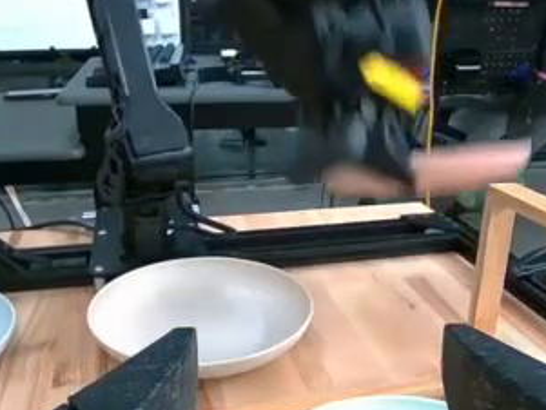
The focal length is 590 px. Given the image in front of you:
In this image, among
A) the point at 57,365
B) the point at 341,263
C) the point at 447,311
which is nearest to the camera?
the point at 57,365

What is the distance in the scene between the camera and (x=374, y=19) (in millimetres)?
374

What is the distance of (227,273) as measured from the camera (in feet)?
1.967

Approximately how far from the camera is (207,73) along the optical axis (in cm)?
105.8

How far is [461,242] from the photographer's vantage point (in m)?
0.704

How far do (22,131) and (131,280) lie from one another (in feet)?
1.834

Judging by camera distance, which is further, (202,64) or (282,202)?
(282,202)

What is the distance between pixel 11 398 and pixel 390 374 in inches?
11.62

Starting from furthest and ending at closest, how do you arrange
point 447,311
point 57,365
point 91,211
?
point 91,211 > point 447,311 > point 57,365

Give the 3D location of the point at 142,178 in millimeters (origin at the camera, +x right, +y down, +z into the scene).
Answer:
(-130, -25, 590)

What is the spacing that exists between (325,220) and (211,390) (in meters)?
0.380

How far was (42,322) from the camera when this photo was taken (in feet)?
1.778

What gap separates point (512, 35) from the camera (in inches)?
88.33

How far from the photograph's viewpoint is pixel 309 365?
0.482 meters

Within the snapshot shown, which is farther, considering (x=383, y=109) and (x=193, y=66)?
(x=193, y=66)

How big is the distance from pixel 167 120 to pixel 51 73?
2376mm

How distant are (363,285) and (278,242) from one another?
0.129 meters

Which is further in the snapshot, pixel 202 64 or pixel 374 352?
pixel 202 64

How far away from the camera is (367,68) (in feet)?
1.234

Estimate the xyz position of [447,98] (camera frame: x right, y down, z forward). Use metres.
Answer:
(0.647, -0.391, 2.243)

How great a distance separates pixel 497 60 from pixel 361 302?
192.8 centimetres

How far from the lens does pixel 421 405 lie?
38.7 cm

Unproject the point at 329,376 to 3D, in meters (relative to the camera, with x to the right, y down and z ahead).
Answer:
(0.045, 0.137, 0.465)
